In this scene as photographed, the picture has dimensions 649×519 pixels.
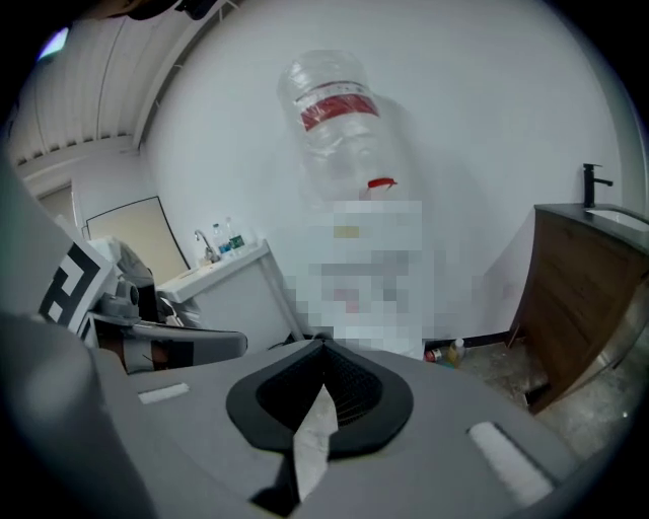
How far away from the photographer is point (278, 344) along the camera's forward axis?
0.804 meters

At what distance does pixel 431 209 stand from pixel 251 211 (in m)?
0.761

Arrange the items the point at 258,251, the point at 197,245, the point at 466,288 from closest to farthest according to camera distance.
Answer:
the point at 466,288
the point at 258,251
the point at 197,245

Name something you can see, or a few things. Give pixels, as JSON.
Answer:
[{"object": "bottle", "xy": [334, 110]}]

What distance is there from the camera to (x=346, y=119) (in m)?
0.263

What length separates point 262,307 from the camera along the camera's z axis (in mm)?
741

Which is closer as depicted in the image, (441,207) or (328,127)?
(328,127)

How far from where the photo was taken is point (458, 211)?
1.336ft

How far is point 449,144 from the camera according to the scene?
1.095 feet

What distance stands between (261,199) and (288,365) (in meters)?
0.725

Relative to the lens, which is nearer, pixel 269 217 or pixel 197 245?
pixel 269 217

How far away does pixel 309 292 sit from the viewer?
783mm

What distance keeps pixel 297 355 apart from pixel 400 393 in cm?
5.7

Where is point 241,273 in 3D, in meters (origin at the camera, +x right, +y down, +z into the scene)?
(-0.385, 0.054, 0.655)

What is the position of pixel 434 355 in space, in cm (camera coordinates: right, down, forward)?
(55.3, 47.7, 61.2)

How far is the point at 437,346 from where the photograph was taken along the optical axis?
2.138ft

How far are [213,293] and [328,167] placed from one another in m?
0.598

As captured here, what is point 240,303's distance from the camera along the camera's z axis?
0.632m
